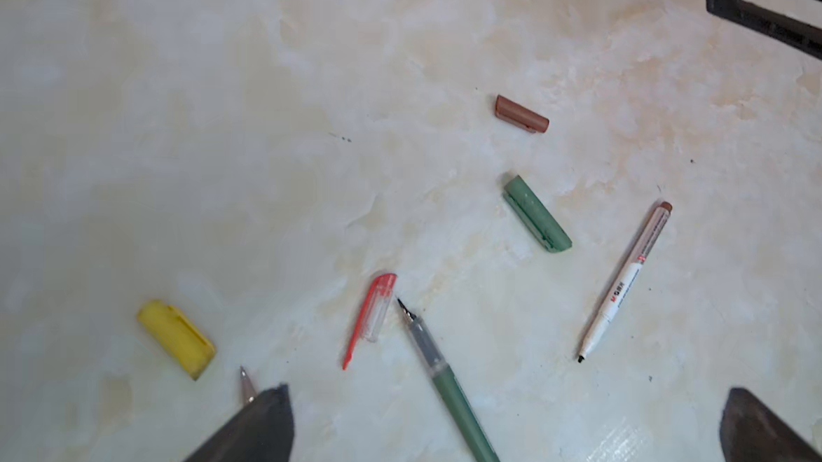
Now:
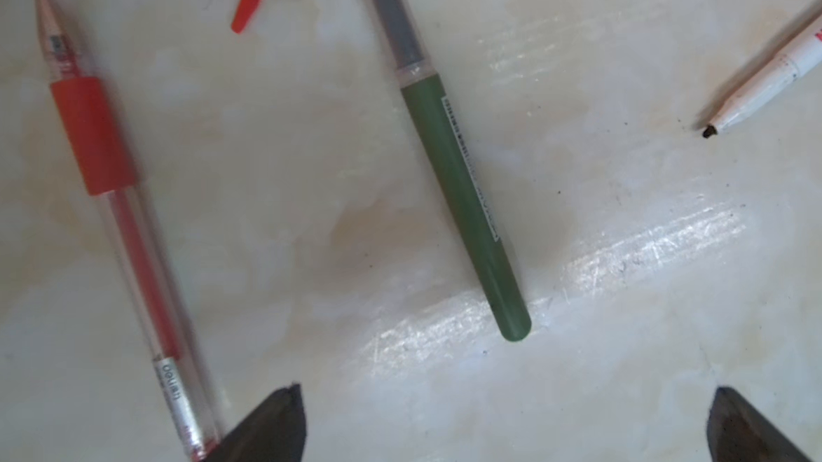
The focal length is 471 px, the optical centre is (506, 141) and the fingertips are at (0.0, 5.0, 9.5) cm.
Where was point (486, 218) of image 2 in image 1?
[486, 439]
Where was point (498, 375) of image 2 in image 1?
out of view
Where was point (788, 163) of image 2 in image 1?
[621, 365]
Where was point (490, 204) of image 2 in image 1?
[486, 431]
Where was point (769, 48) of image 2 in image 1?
[594, 310]
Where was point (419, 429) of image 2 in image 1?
out of view
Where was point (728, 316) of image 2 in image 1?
out of view
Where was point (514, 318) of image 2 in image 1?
out of view
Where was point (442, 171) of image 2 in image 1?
[459, 419]
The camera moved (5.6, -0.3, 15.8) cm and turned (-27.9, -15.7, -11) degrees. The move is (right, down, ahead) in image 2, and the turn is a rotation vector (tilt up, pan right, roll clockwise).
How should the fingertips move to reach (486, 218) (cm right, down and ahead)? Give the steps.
Match in image 1: (486, 439)
Lens distortion: small
With the camera's turn undone = (486, 439) rotated by (27.9, 15.7, 11) degrees = (583, 183)
Shift in x = 583 − 486 = 97 px
Pixels from centre = 583 − 506 = 77 px
Depth = (focal length × move right − pixels from centre × move ahead) / shift = (471 × 5.6 − 77 × 15.8) / 97 = (2637.6 − 1216.6) / 97 = 1421 / 97 = 14.6 cm
Right of the camera ≈ -0.6 cm
Down from the camera ≈ 2.2 cm
Offset = (right, down, depth) − fingertips = (-0.6, 2.2, 14.6) − (0.0, 5.0, 9.5) = (-0.6, -2.8, 5.1) cm
Between the fingers? no
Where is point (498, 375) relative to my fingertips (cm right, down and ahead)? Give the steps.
Match in image 1: out of view, so can't triangulate
Estimated depth ≈ 15.5 cm
Right of the camera ≈ -0.3 cm
Down from the camera ≈ 7.2 cm
Offset = (right, down, depth) − fingertips = (-0.3, 7.2, 15.5) − (0.0, 5.0, 9.5) = (-0.3, 2.2, 6.0) cm
Between the fingers? no
